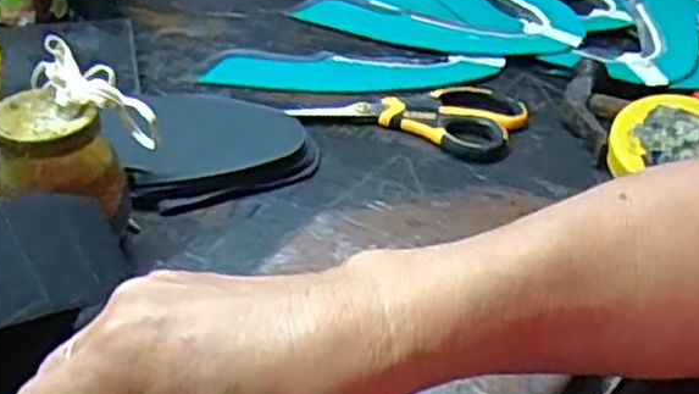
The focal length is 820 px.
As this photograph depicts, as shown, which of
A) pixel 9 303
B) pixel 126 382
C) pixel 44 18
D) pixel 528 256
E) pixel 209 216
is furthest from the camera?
pixel 44 18

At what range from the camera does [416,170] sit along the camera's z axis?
1.842 feet

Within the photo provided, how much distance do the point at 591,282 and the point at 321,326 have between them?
9.6 centimetres

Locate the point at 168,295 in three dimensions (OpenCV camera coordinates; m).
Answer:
(-0.057, 0.031, 0.259)

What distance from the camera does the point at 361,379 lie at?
0.251m

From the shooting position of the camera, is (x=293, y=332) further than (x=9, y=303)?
No

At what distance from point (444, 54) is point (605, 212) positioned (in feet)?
1.373

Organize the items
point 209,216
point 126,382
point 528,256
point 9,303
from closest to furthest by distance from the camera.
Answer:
point 126,382, point 528,256, point 9,303, point 209,216

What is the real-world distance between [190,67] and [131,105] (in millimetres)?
220

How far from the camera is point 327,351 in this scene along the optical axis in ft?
0.815

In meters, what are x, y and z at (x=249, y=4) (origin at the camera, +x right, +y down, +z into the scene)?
(-0.095, -0.184, 0.778)

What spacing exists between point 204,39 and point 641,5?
0.396 meters

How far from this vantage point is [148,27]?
0.721m

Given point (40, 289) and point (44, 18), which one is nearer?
point (40, 289)

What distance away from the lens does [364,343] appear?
0.252 m

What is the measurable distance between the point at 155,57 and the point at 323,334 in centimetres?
47.8

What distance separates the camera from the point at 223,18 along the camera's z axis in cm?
74.2

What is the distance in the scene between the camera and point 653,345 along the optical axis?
0.292 meters

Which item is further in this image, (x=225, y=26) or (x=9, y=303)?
(x=225, y=26)

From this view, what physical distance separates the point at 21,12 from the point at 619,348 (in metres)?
0.559

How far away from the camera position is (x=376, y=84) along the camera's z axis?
0.649 m

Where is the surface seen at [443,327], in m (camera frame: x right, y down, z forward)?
(0.030, 0.041, 0.258)

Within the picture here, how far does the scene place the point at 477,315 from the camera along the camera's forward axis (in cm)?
26.2
